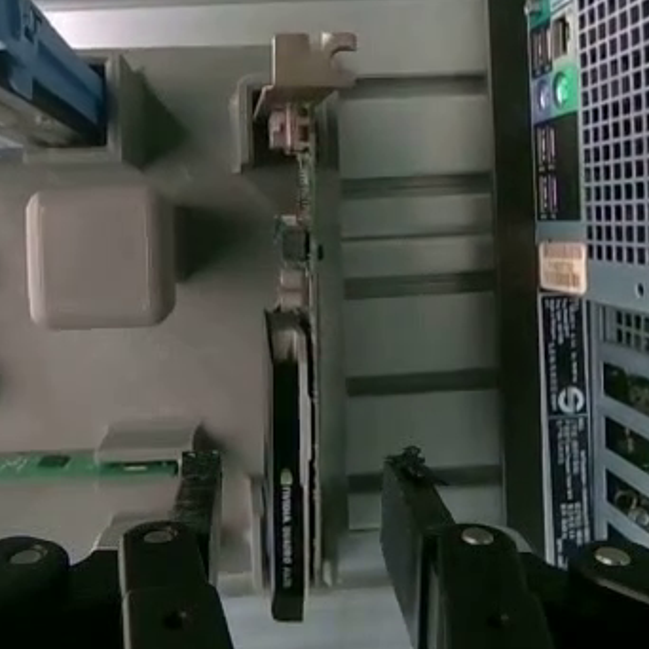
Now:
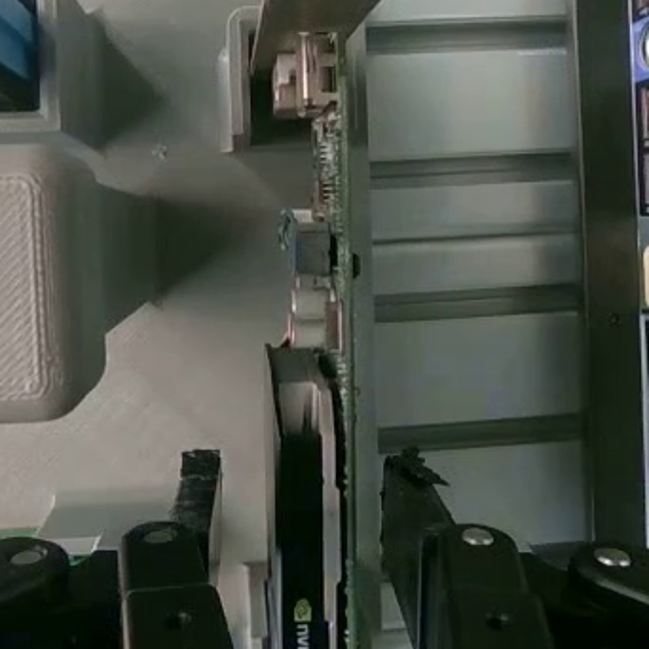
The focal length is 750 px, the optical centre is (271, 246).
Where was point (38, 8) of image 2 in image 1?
[106, 75]
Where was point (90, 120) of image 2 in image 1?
[137, 150]
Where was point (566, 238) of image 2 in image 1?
[484, 236]
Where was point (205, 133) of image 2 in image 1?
[220, 159]
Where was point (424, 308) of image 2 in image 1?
[381, 288]
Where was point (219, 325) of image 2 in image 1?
[229, 299]
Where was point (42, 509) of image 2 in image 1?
[98, 436]
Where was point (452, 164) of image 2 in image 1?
[402, 181]
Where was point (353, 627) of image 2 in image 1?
[319, 488]
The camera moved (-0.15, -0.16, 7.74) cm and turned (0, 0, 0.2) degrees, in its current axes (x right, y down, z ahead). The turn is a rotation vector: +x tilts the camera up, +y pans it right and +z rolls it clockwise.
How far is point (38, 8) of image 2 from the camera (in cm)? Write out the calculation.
In image 1: (106, 75)
Lens distortion: small
With the camera's turn undone = (106, 75) rotated by (0, 0, -0.2) degrees = (105, 76)
Parallax in y = 76 - 8 = 68 px
Pixels from centre = 76 - 246 = -170 px
Depth = (focal length × move down - pixels from centre × move ahead) / parallax = (750 × (-0.16) - (-170) × 7.74) / 68 = (-120 - (-1315.8)) / 68 = 1195.8 / 68 = 17.6 cm
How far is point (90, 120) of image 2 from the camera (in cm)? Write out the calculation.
In image 1: (137, 150)
Lens distortion: small
With the camera's turn undone = (137, 150) rotated by (0, 0, -0.2) degrees = (137, 150)
Parallax in x = 137 - 90 = 47 px
Pixels from centre = 137 - 271 = -134 px
Depth = (focal length × move right - pixels from centre × move ahead) / parallax = (750 × (-0.15) - (-134) × 7.74) / 47 = (-112.5 - (-1037.16)) / 47 = 924.66 / 47 = 19.7 cm
